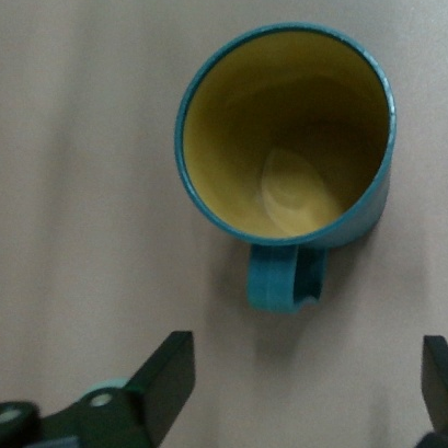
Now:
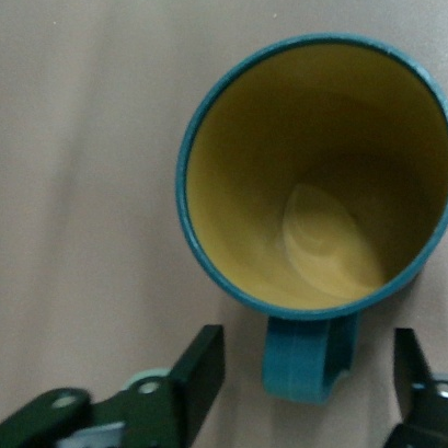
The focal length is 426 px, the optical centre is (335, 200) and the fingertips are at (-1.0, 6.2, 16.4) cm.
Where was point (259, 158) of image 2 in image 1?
[239, 125]
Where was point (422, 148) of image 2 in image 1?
[372, 117]
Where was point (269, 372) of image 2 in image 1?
[252, 289]
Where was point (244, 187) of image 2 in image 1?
[229, 151]
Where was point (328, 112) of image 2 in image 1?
[297, 85]
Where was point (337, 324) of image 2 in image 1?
[307, 263]
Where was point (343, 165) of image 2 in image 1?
[312, 131]
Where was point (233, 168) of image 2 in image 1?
[219, 133]
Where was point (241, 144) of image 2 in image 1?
[225, 113]
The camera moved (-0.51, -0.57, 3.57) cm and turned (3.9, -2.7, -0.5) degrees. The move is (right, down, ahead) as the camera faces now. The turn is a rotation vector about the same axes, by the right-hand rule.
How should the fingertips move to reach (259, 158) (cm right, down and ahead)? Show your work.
Match in image 1: (239, 125)
Lens distortion: small
Corrected for the turn = (239, 125) rotated by (-3.9, 2.7, 0.5) degrees = (261, 154)
Disparity in y = 154 - 158 = -4 px, too small to triangulate
Depth ~ 17.0 cm
Right of the camera = (x - centre x) * depth / focal length = (259 - 335) * 17.0 / 426 = -3.0 cm
Down from the camera = (y - centre y) * depth / focal length = (158 - 200) * 17.0 / 426 = -1.7 cm
Offset = (right, down, depth) - fingertips = (-3.0, -1.7, 17.0) - (-1.0, 6.2, 16.4) = (-2.0, -7.9, 0.6) cm
If I closed now, would that point be between the fingertips? no
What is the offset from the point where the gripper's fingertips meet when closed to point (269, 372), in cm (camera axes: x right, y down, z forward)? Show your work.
Match in image 1: (252, 289)
Lens distortion: small
Corrected for the turn = (252, 289) rotated by (-3.9, 2.7, 0.5) degrees = (271, 318)
Disparity in y = 318 - 372 = -54 px
Pixels from centre = 318 - 200 = 118 px
Depth = (focal length * move down - pixels from centre * move ahead) / disparity = (426 * (-0.57) - 118 * 3.57) / (-54) = (-242.82 - 421.26) / (-54) = -664.08 / (-54) = 12.3 cm
Right of the camera = (x - centre x) * depth / focal length = (269 - 335) * 12.3 / 426 = -1.9 cm
Down from the camera = (y - centre y) * depth / focal length = (372 - 200) * 12.3 / 426 = 5.0 cm
Offset = (right, down, depth) - fingertips = (-1.9, 5.0, 12.3) - (-1.0, 6.2, 16.4) = (-0.9, -1.2, -4.1) cm
If I closed now, would that point be between the fingertips? maybe
